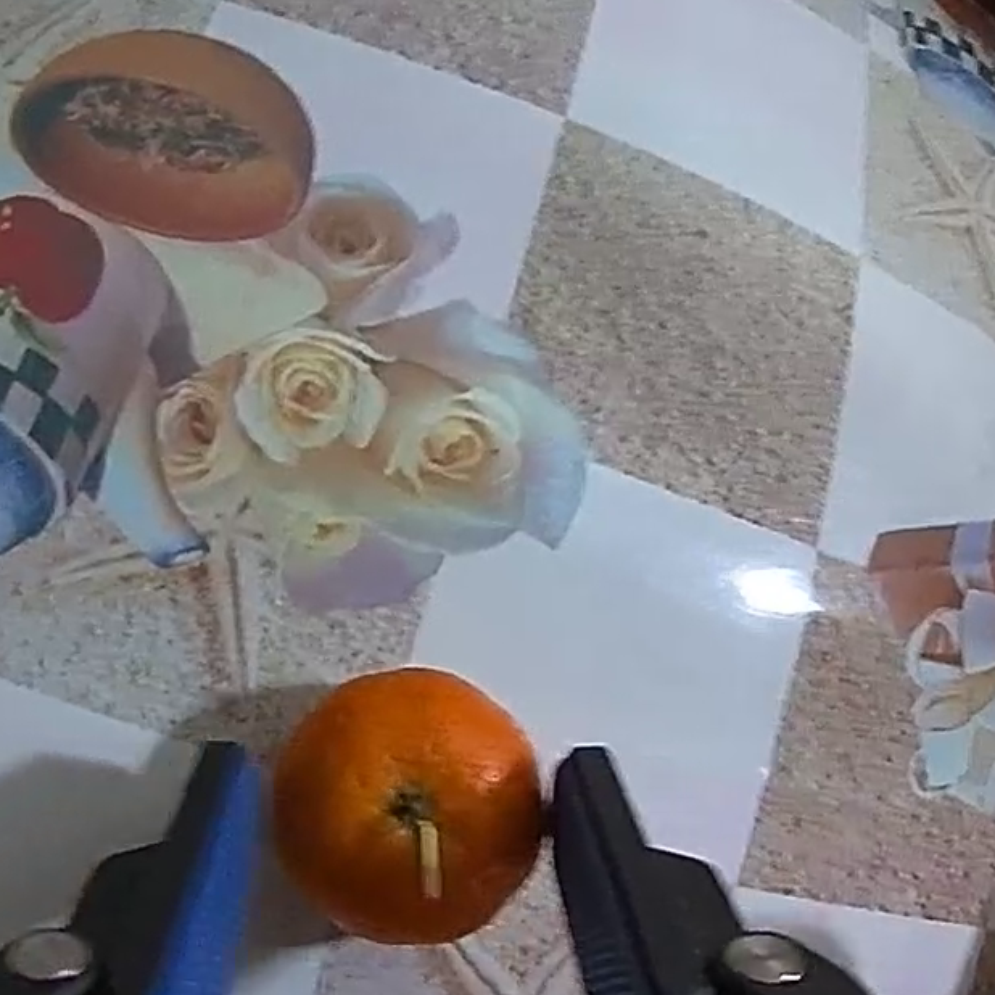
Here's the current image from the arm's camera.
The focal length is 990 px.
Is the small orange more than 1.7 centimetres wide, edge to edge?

yep

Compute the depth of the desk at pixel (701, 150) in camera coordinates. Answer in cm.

17.5 centimetres

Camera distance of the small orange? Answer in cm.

11.6 centimetres

